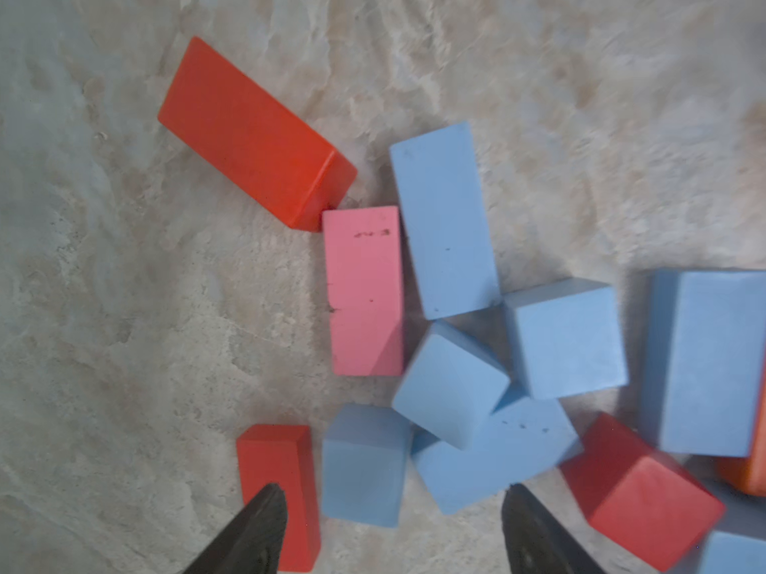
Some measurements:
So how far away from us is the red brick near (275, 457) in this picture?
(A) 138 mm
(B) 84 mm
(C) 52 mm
(A)
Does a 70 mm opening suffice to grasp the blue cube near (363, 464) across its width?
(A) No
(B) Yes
(B)
